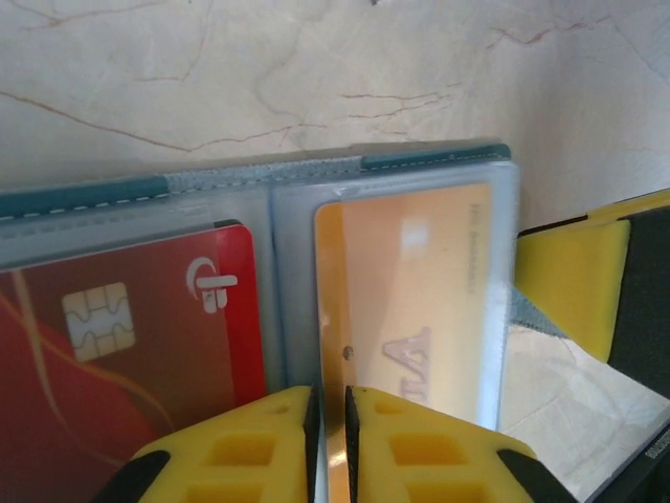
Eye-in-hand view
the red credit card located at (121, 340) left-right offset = left 33 mm
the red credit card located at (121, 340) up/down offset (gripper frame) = up 32 mm
